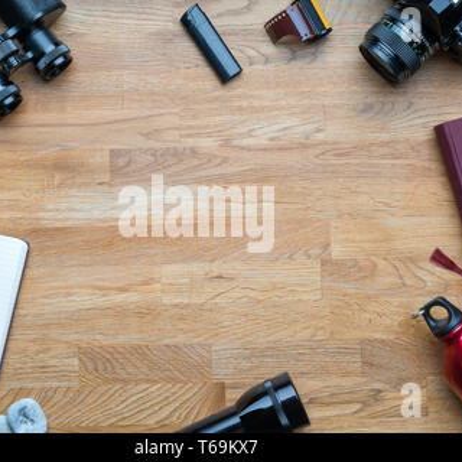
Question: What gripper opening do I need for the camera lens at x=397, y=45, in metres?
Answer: 0.063

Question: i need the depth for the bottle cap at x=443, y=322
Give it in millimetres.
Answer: 941

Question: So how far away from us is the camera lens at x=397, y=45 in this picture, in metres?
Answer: 0.960

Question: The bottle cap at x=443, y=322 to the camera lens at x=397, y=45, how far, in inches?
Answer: 11.0

